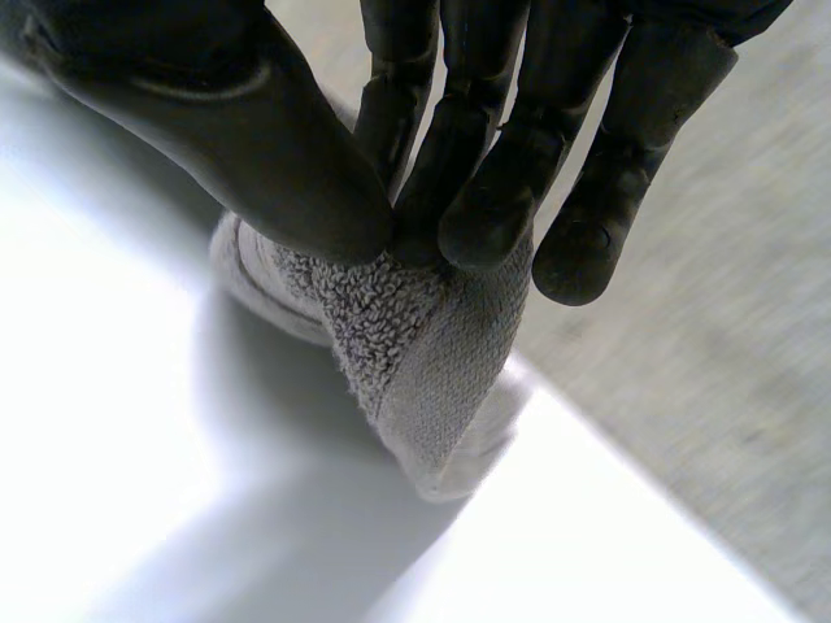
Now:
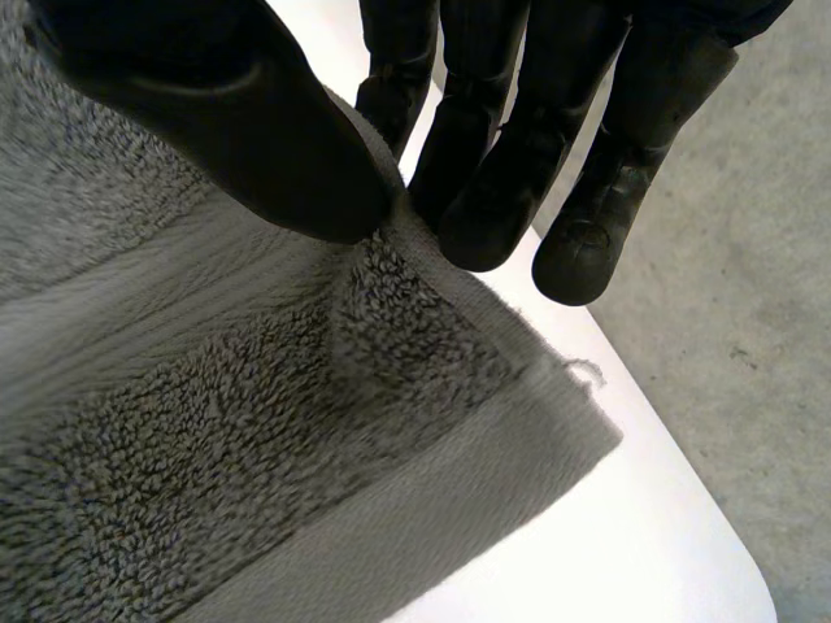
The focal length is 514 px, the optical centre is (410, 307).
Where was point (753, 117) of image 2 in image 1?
[685, 216]
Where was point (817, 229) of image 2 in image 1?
[779, 301]
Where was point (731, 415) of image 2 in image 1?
[771, 506]
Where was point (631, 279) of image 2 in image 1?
[622, 385]
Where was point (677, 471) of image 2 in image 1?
[739, 584]
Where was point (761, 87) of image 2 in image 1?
[682, 190]
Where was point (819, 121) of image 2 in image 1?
[743, 209]
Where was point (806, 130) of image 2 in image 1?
[735, 218]
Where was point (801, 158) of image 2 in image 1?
[740, 243]
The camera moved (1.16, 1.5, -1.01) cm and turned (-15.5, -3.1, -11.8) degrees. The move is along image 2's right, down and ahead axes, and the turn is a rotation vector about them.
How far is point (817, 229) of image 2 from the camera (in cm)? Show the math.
In image 1: (779, 301)
Lens distortion: small
With the camera's turn undone = (779, 301) rotated by (15.5, 3.1, 11.8) degrees = (839, 241)
Shift in x = 839 - 817 = 22 px
Pixels from centre = 839 - 410 = 429 px
Depth = (focal length * move right - pixels from centre * move ahead) / shift = (514 * 1.16 - 429 * (-1.01)) / 22 = (596.24 - (-433.29)) / 22 = 1029.53 / 22 = 46.8 cm
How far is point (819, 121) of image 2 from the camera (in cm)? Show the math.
In image 1: (743, 209)
Lens distortion: small
With the camera's turn undone = (743, 209) rotated by (15.5, 3.1, 11.8) degrees = (842, 132)
Shift in x = 842 - 819 = 23 px
Pixels from centre = 842 - 410 = 432 px
Depth = (focal length * move right - pixels from centre * move ahead) / shift = (514 * 1.16 - 432 * (-1.01)) / 23 = (596.24 - (-436.32)) / 23 = 1032.56 / 23 = 44.9 cm
